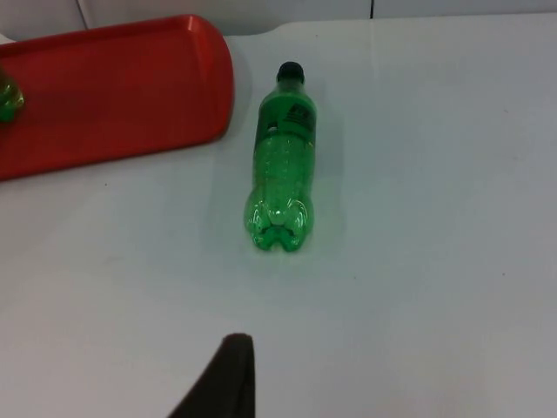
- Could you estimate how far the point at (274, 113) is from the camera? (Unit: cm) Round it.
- It's 52 centimetres away.
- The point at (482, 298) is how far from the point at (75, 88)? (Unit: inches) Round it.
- It's about 21 inches.
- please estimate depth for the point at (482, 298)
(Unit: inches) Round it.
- 17 inches or so.
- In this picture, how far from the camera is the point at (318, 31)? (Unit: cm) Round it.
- Around 72 centimetres.
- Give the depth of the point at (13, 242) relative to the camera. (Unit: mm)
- Somewhere near 509 millimetres.
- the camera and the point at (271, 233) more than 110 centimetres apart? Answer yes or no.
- no
